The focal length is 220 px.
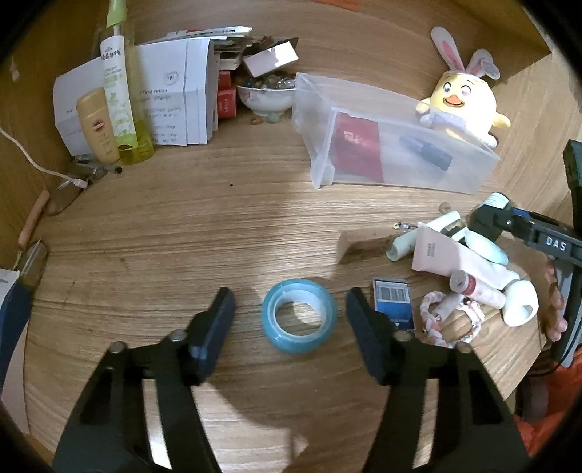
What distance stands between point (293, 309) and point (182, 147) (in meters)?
0.230

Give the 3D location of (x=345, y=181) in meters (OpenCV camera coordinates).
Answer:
(0.052, -0.052, 0.207)

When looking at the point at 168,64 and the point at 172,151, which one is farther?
the point at 172,151

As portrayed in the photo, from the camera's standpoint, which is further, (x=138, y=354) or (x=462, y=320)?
(x=462, y=320)

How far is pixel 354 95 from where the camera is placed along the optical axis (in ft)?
0.878

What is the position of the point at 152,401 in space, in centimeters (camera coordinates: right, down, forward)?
(-7.5, 9.0, 7.8)

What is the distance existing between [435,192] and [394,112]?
159 millimetres

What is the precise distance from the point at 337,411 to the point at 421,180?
234 mm

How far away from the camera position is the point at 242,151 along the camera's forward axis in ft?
0.768

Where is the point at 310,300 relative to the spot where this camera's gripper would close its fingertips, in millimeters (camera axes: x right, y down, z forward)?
(11, 2, -8)

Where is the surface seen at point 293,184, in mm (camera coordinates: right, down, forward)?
(2, -48, 203)

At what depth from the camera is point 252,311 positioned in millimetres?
123

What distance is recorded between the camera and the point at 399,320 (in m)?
0.118

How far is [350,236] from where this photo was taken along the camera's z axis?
136 mm

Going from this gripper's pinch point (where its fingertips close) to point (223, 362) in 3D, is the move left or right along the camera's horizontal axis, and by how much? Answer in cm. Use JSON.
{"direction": "left", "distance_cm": 3.6}

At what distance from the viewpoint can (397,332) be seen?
2.91 inches

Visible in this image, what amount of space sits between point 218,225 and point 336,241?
0.292 feet

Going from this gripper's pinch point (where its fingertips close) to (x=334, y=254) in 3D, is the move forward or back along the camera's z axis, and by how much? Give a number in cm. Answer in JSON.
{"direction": "forward", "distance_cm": 2.5}

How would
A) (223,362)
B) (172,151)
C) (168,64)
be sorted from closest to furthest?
(223,362), (168,64), (172,151)

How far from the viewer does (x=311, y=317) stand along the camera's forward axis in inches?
4.89

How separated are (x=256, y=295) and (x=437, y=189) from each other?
24.3cm

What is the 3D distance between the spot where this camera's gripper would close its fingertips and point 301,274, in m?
0.017

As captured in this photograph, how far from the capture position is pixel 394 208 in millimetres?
196

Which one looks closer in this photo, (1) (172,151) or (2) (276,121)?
(1) (172,151)

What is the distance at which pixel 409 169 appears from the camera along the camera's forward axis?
0.202 meters

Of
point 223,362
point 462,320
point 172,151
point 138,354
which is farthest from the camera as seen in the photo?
point 172,151

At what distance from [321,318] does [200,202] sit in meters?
0.133
